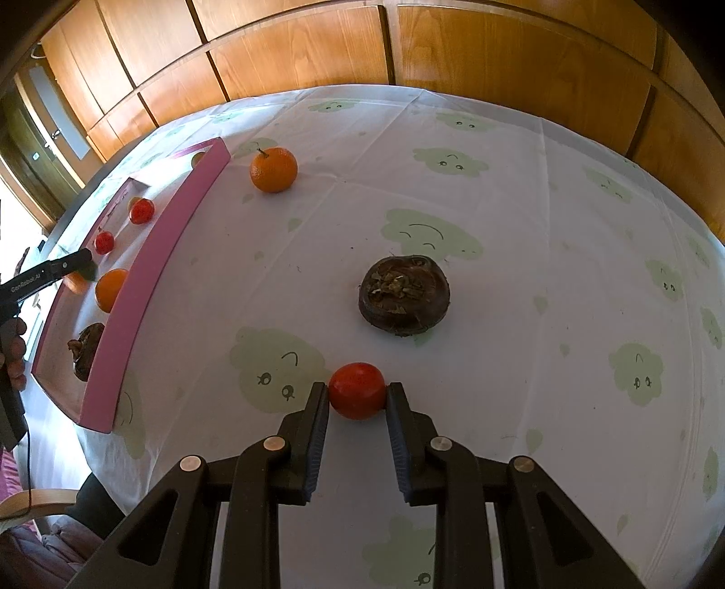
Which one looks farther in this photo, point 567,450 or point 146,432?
point 146,432

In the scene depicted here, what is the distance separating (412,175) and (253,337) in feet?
0.558

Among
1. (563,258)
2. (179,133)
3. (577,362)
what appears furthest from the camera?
(179,133)

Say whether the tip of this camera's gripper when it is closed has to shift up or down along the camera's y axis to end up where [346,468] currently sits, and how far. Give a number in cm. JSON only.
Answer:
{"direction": "down", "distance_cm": 3.5}

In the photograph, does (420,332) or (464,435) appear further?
(420,332)

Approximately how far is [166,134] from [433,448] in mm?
713

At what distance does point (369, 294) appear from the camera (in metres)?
0.134

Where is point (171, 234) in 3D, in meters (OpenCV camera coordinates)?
(-0.156, -0.069, 0.191)

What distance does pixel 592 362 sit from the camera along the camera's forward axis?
0.120 metres

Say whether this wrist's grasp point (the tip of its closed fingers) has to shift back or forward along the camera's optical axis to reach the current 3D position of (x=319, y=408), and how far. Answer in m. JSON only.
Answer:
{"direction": "back", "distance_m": 0.029}

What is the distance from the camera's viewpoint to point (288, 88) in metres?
0.375

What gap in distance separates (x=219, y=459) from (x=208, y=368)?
0.176ft

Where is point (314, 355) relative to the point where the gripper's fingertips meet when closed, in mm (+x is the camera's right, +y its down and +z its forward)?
(-23, -16, 15)

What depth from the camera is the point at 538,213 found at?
0.562 feet

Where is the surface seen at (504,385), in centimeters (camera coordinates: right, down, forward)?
(7.5, 3.5, 12.5)

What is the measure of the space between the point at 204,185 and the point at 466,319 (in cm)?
25.6

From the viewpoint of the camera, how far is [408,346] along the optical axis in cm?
14.1

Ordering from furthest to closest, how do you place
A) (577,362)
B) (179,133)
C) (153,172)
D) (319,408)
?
(179,133), (153,172), (577,362), (319,408)

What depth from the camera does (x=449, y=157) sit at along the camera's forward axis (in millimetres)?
208

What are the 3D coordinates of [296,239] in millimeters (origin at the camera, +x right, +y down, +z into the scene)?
(-41, -52, 182)

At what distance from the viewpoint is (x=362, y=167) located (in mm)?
211

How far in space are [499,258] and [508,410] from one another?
0.093m

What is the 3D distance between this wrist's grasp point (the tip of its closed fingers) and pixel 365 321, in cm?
3.9

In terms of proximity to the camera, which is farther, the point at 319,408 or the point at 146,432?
the point at 146,432

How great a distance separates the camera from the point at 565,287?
143 millimetres

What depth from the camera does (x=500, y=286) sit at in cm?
15.0

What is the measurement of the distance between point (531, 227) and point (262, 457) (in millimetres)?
210
